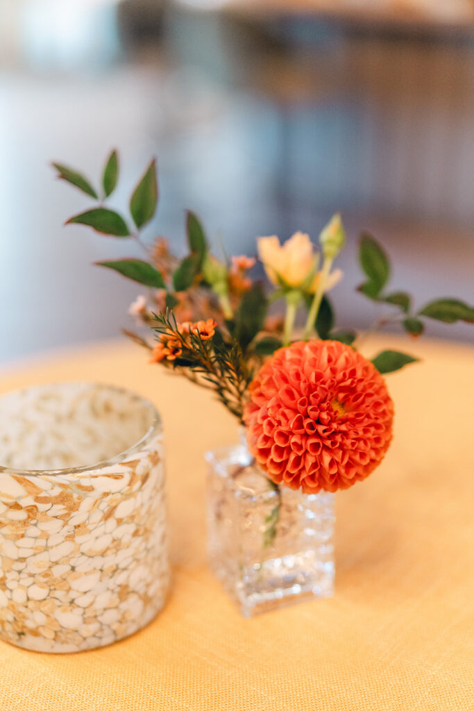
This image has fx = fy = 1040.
the green leaf @ (250, 315) camera depth ... 0.482 meters
the peach rose observed depth ... 0.469 meters
distance from the peach rose @ (292, 261) to the green leaf @ (250, 315) ... 0.033 meters
the clear textured glass vase @ (266, 535) depth from viewpoint ... 0.478 meters
